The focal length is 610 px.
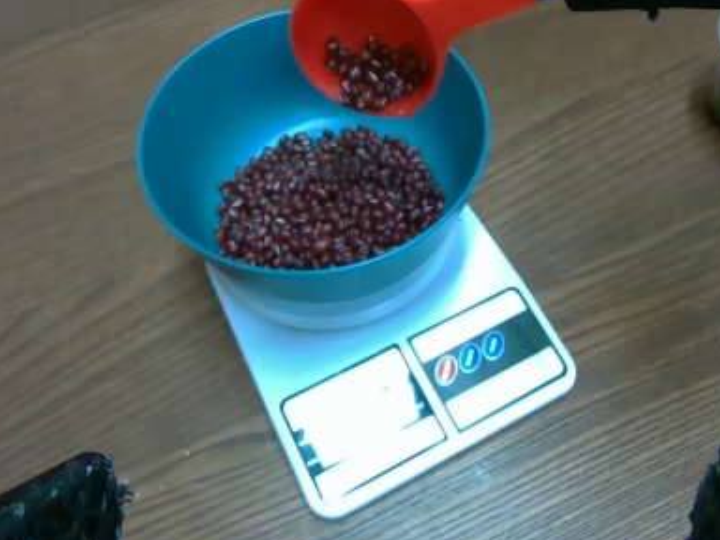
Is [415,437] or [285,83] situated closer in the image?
[415,437]

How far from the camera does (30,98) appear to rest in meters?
0.475

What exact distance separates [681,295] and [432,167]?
165mm

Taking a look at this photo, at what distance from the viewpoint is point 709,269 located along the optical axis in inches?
13.72

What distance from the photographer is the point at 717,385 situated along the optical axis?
1.028 feet

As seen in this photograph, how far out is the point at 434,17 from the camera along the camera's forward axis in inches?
8.84

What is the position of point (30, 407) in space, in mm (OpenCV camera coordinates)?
(-178, 75, 347)

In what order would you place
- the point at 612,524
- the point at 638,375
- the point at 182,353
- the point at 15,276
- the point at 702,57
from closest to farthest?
the point at 612,524
the point at 638,375
the point at 182,353
the point at 15,276
the point at 702,57

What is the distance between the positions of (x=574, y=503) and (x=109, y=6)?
504 millimetres

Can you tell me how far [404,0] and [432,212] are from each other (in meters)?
0.123

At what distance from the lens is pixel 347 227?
31.1 cm

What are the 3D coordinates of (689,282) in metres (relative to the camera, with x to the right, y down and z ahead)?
(0.197, 0.007, 0.346)

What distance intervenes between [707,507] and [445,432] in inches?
8.40

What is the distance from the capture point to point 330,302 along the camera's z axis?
0.295 metres

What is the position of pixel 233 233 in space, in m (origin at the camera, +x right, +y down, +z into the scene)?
(-0.065, -0.019, 0.328)

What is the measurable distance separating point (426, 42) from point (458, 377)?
16.6 cm

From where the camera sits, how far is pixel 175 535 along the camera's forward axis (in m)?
0.305

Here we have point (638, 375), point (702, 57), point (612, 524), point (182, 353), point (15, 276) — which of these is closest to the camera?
point (612, 524)

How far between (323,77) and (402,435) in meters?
0.173

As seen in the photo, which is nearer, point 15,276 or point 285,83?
point 285,83

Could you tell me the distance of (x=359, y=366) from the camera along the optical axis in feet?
1.039

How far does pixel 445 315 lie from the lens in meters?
0.326
